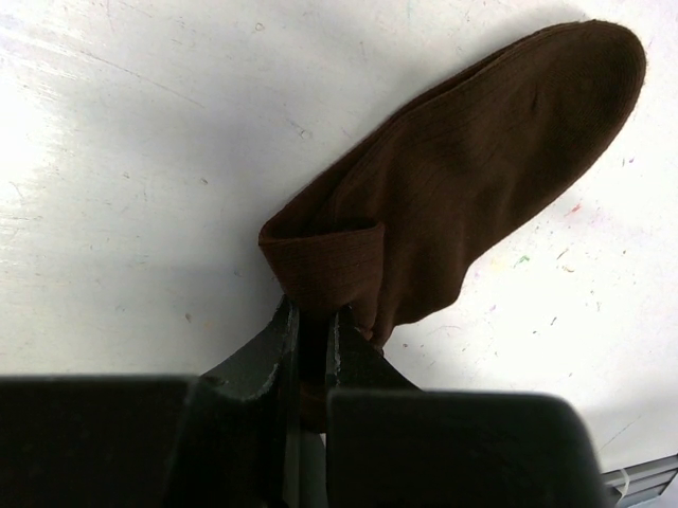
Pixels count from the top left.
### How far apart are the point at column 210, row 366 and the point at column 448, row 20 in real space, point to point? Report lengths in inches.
6.1 inches.

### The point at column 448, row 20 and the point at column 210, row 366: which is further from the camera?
The point at column 210, row 366.

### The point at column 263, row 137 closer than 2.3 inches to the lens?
No.

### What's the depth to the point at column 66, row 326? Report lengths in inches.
5.2 inches.

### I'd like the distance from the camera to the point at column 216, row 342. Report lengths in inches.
6.3 inches.

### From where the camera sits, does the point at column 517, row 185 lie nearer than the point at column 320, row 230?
No.

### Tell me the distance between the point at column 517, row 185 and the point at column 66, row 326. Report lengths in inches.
7.2 inches.

